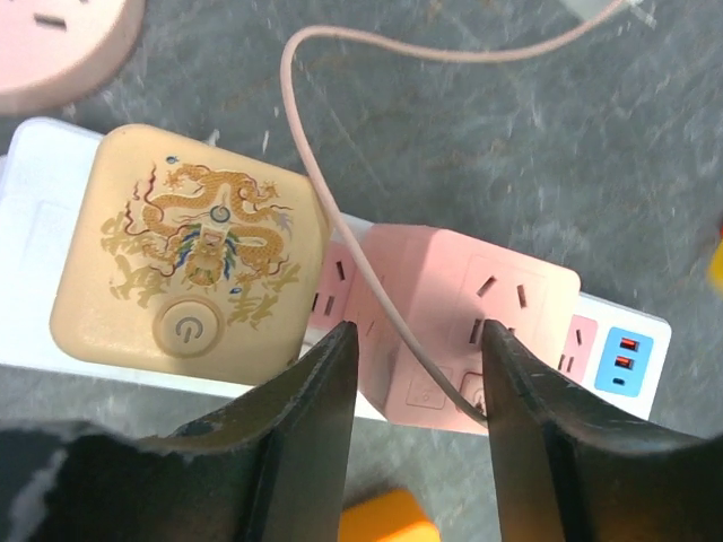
Prompt: Turned upside down, would this picture show the pink charger @ (x=28, y=51) on the gripper's left? Answer in JSON.
Response: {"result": "no"}

Prompt: For 'the gripper does not have the long white power strip @ (x=2, y=332) on its ___ side' to be accurate in the camera view, which word goes in the blank, right or left? Answer in JSON.
Response: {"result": "right"}

Prompt: In image coordinates where y increases downward, which object has the bigger y value: the pink charger @ (x=28, y=51) or the long white power strip @ (x=2, y=332)? Answer in JSON.
Response: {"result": "the long white power strip"}

Prompt: Hooking the pink charger @ (x=28, y=51) and towing it leftward across the picture would take it which way, toward the centre or away from the centre? Answer in JSON.
Response: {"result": "away from the centre"}

Prompt: Sorting by position in the frame with the highest in the image listed first, which of the pink charger @ (x=28, y=51) or the long white power strip @ (x=2, y=332) comes first? Answer in JSON.
Response: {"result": "the pink charger"}

